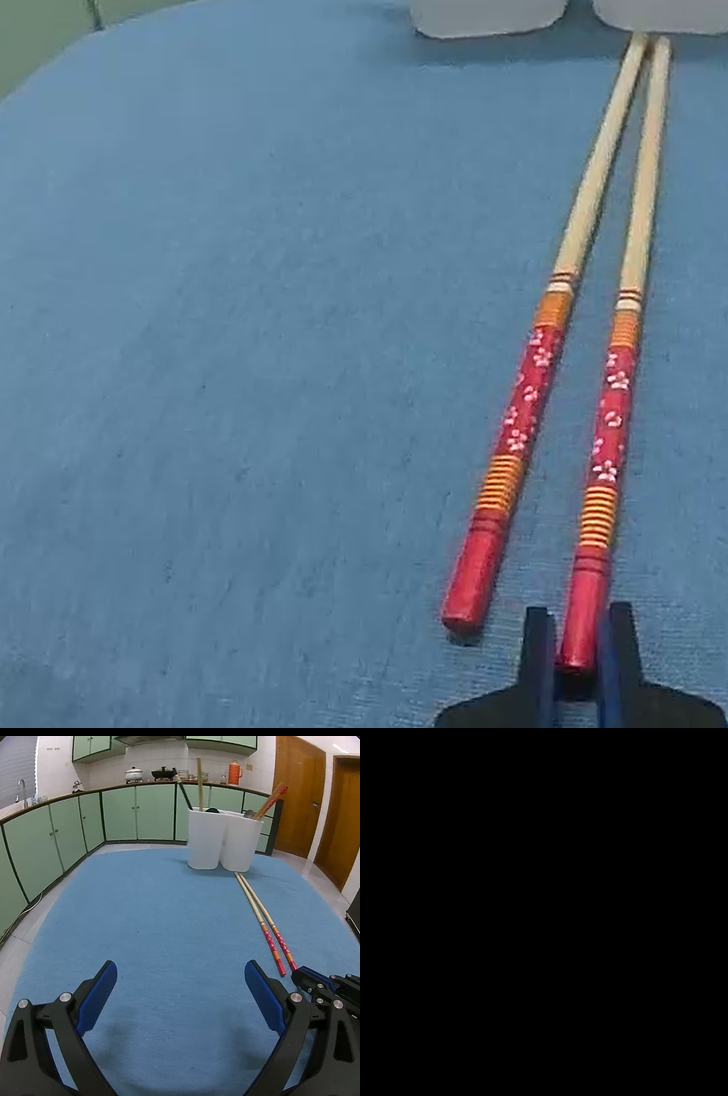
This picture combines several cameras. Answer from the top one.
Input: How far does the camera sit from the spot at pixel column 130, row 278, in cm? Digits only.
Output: 24.3
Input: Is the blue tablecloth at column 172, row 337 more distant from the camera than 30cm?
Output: No.
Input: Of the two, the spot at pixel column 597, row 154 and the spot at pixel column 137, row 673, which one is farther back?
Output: spot at pixel column 597, row 154
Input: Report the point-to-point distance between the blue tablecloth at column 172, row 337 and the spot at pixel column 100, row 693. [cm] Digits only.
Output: 9.8
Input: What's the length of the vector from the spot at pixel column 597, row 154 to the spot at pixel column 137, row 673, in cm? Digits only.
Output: 17.4
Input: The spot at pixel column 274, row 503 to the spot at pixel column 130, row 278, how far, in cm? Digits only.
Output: 11.0
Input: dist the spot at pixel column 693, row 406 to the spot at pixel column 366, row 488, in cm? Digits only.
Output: 6.5
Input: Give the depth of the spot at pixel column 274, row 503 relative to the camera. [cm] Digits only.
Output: 16.2
